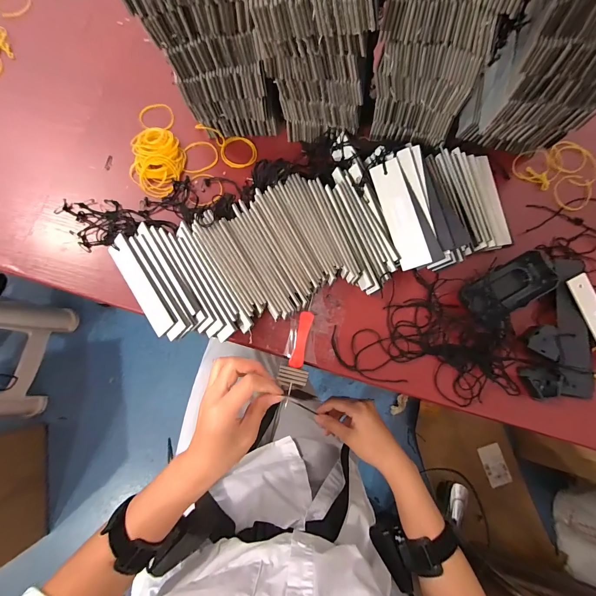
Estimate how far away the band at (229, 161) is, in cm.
40.2
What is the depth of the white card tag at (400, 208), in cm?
34.1
